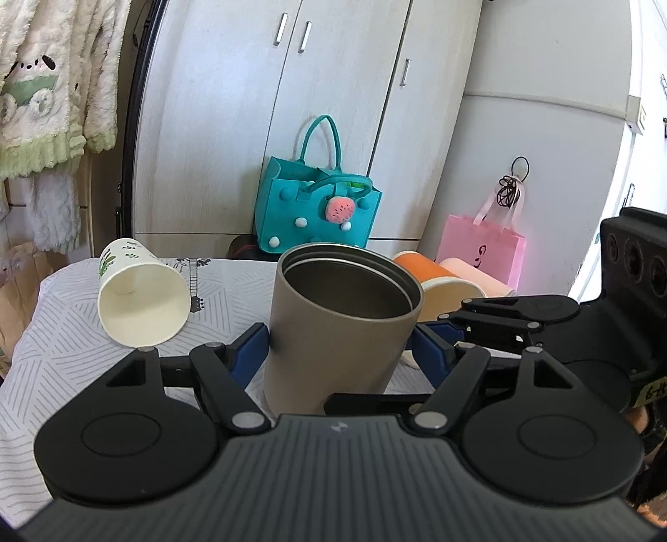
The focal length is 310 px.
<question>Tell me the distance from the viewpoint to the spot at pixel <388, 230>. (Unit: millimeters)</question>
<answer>1152</answer>
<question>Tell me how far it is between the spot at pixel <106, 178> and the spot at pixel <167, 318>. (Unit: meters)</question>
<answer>0.916</answer>
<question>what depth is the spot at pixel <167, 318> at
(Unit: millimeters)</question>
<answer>211</answer>
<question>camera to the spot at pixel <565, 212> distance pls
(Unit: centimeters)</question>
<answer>71.6</answer>
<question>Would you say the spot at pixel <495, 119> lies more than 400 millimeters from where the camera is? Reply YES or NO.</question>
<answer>YES</answer>
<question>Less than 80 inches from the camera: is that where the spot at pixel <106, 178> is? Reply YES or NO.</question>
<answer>YES</answer>
